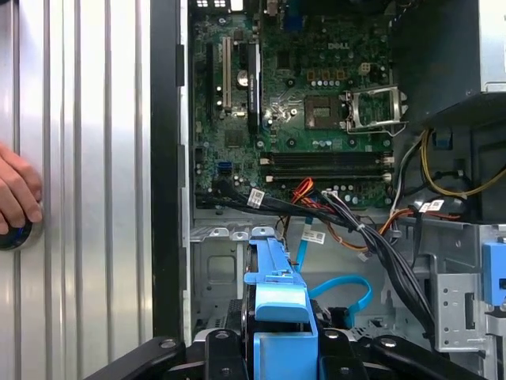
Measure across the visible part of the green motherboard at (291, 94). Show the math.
Real size ≈ 20.4 cm
Endpoints: (291, 190), (292, 28)
Size in the image = √((292 − 291)² + (190 − 28)²) = 162 px
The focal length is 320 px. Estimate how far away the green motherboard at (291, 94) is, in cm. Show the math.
Depth = focal length × real size / size in the image = 320 × 20.4 / 162 = 40.3 cm
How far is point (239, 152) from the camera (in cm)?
38.6
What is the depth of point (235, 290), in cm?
39.6
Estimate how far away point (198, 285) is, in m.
0.40
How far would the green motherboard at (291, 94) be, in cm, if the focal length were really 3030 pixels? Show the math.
Depth = focal length × real size / size in the image = 3030 × 20.4 / 162 = 381.6 cm
